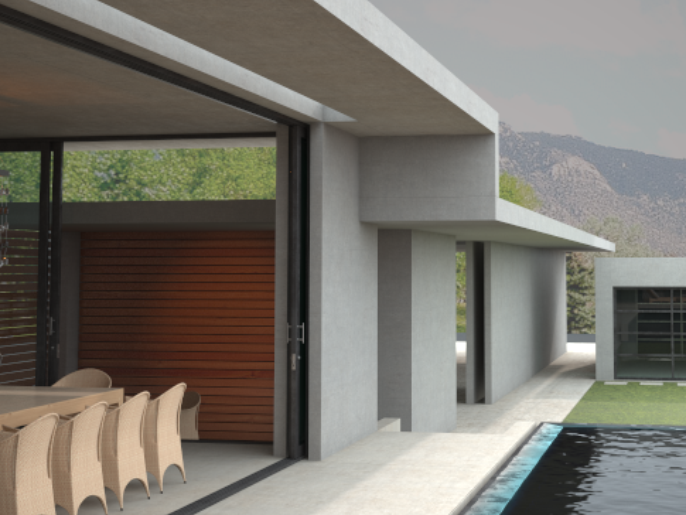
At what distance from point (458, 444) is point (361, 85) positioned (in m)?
4.87

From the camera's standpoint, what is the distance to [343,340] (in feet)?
42.5

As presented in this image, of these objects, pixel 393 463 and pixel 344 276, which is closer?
pixel 393 463

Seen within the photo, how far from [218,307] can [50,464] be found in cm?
862

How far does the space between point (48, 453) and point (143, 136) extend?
17.3 ft

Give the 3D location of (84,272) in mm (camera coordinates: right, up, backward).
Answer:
(-3606, -192, -17778)

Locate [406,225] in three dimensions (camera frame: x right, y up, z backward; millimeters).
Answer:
(766, 386, -14983)

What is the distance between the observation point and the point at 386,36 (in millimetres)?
8301

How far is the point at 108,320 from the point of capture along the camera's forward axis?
696 inches

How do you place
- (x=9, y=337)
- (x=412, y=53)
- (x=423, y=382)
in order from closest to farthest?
(x=412, y=53)
(x=9, y=337)
(x=423, y=382)

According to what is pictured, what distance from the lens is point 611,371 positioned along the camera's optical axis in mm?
28267

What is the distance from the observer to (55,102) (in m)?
10.9

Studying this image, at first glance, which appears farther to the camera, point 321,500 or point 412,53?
point 321,500

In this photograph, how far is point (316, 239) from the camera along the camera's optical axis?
12215 mm

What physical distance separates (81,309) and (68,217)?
11.6 feet

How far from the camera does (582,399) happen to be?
24.0 meters

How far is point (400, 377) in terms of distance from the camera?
16.2 m

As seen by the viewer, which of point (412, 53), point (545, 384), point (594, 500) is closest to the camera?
point (412, 53)

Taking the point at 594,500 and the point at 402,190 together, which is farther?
the point at 402,190

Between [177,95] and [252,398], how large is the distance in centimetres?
743

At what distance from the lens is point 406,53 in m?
8.91

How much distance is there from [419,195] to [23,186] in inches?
171

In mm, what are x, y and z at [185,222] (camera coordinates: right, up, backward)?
(-1757, 398, -14183)
